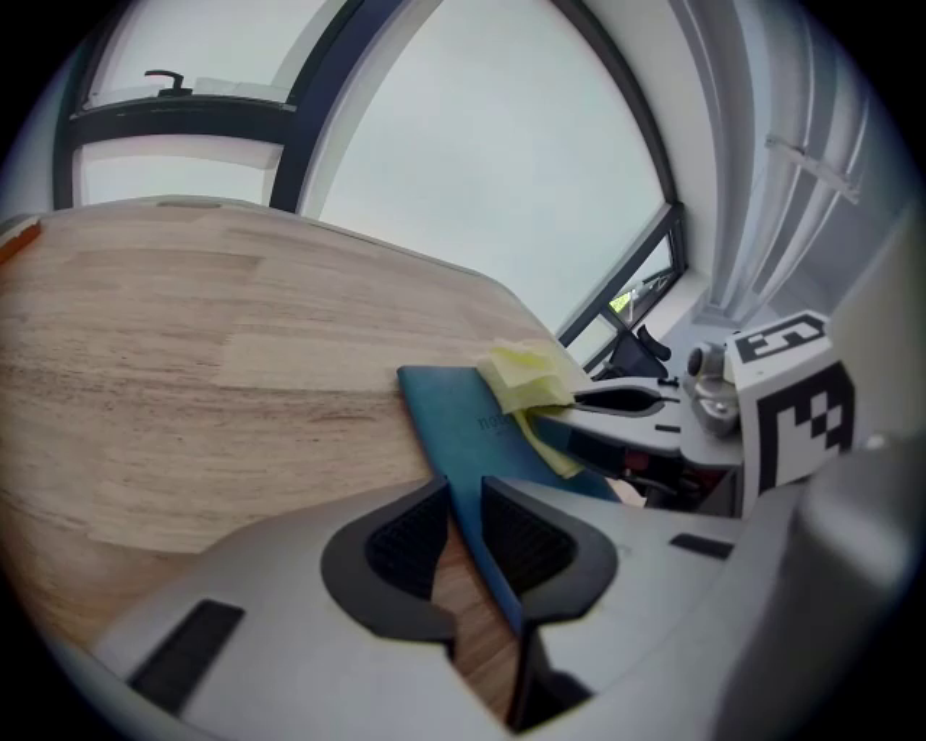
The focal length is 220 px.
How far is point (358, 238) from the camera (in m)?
0.297
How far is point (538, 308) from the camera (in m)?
1.238
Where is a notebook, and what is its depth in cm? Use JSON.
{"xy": [460, 423], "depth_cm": 13.6}
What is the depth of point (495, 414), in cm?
15.7
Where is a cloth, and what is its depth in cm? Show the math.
Location: (524, 379)
Endpoints: (515, 420), (571, 387)
Apparent size = √((571 - 515)² + (420 - 387)²) = 65 px
True size ≈ 4.8 cm
Depth = focal length × true size / apparent size = 220 × 4.8 / 65 = 16.2 cm
